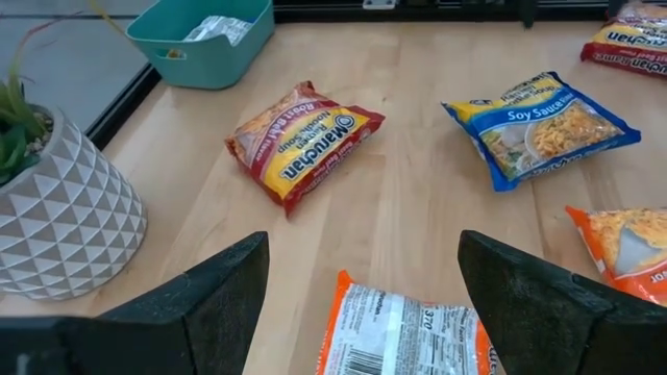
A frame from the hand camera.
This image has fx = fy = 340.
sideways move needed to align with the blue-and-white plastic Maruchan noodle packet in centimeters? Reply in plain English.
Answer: Best guess: 17 cm right.
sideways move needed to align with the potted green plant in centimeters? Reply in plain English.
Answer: Best guess: 21 cm left.
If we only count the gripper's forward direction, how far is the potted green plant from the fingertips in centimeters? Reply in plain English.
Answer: Approx. 13 cm.
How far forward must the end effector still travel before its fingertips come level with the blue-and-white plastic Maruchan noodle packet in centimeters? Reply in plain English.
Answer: 21 cm forward.
